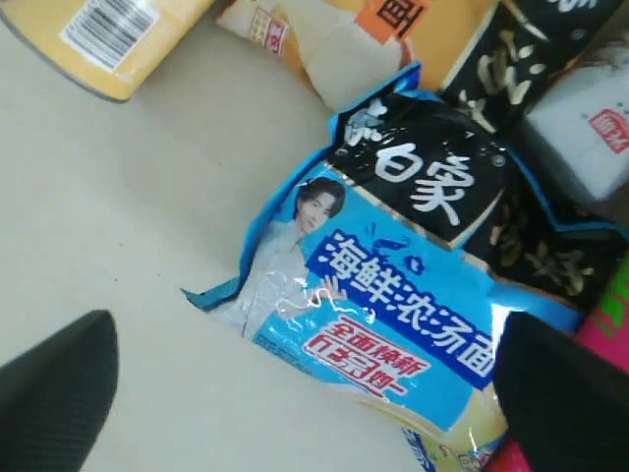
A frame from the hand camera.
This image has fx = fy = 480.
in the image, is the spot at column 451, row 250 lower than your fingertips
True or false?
false

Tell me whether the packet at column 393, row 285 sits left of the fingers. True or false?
false

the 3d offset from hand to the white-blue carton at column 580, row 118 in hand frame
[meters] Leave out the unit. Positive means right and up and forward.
[0.108, 0.040, 0.092]

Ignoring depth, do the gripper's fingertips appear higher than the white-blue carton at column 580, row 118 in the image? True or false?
false

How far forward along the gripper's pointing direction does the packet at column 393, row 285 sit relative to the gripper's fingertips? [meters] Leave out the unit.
0.064

